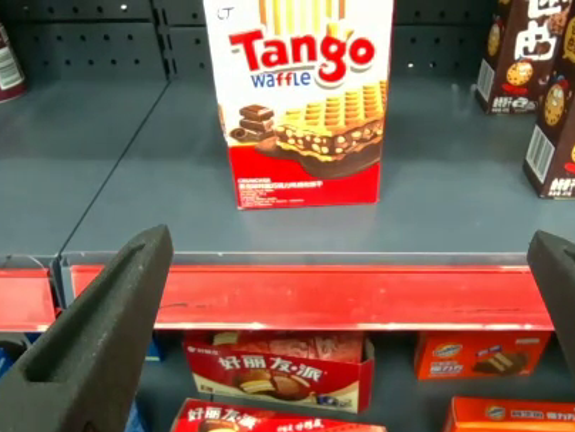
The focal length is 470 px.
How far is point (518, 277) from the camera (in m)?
0.299
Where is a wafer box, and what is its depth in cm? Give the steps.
Pixel: (301, 100)
Edges: (218, 104), (387, 104)
Size in the image = 387 − 218 = 169 px
Actual size ≈ 10.6 cm
Depth = focal length × actual size / size in the image = 470 × 10.6 / 169 = 29.5 cm
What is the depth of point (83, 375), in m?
0.075
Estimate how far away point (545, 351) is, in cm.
72.3
